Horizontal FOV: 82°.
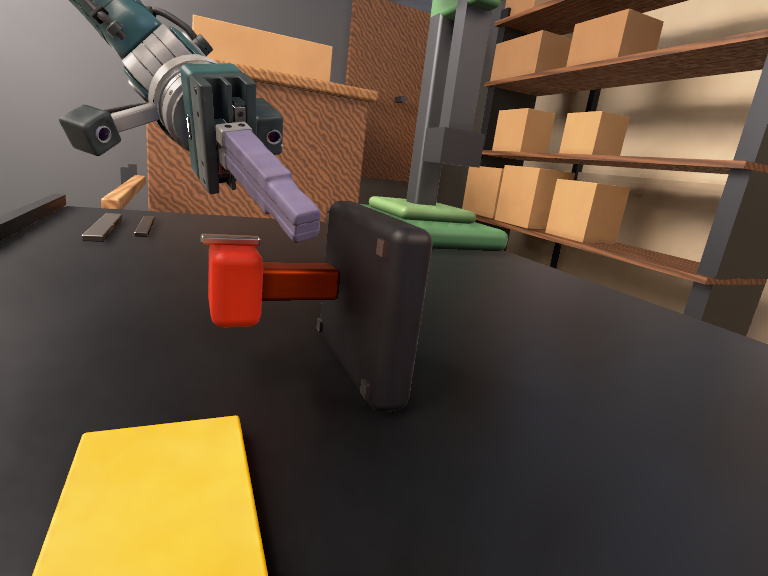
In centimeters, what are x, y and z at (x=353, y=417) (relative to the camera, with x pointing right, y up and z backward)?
(-2.1, -8.7, -29.6)

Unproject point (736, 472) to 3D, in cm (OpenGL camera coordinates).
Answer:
(23.1, -12.1, -28.8)

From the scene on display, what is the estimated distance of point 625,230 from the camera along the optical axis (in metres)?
3.784

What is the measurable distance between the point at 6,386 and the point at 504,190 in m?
3.885

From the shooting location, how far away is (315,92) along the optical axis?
284.7cm

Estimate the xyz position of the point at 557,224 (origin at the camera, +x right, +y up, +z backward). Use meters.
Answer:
(1.326, 0.485, -3.360)

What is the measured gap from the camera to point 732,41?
7.268 feet

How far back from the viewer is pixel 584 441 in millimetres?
301

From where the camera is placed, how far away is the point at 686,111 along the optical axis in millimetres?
3357

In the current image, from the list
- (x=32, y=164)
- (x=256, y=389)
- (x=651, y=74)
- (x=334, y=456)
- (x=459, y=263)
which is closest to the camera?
(x=334, y=456)

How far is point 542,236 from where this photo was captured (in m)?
3.407

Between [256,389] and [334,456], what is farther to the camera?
[256,389]

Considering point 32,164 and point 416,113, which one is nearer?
point 32,164

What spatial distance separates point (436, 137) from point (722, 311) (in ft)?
7.924

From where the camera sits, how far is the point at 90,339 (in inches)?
14.12

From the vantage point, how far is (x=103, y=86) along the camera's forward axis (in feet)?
11.566

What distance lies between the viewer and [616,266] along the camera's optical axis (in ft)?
12.678

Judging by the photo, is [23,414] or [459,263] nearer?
[23,414]

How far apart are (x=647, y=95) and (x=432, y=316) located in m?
4.115

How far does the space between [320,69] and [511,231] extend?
2.934m

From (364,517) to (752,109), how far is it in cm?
289.3

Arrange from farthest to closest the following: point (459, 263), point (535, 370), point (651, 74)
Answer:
1. point (651, 74)
2. point (459, 263)
3. point (535, 370)

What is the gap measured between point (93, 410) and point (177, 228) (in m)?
0.633
